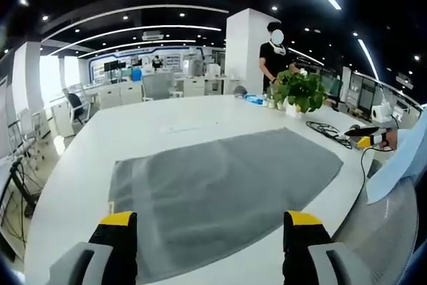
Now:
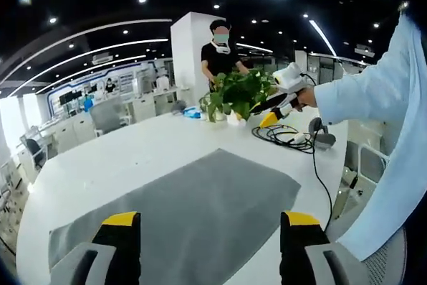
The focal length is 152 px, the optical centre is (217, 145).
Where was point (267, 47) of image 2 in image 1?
[315, 56]
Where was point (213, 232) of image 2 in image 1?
[294, 173]
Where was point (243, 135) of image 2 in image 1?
[300, 124]
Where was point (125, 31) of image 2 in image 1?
[182, 14]
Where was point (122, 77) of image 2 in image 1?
[168, 58]
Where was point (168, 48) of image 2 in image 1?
[221, 38]
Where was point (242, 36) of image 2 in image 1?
[293, 42]
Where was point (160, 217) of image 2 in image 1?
[251, 158]
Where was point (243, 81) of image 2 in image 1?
[306, 81]
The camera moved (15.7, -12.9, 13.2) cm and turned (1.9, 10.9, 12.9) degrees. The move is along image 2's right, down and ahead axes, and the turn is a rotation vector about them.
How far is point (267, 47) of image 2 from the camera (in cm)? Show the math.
Same point in image 1: (315, 56)
Lens distortion: too large to triangulate
Estimated depth ≈ 476.7 cm
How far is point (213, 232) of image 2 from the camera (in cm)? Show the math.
Same point in image 1: (294, 173)
Lens distortion: too large to triangulate
Estimated depth ≈ 27.4 cm
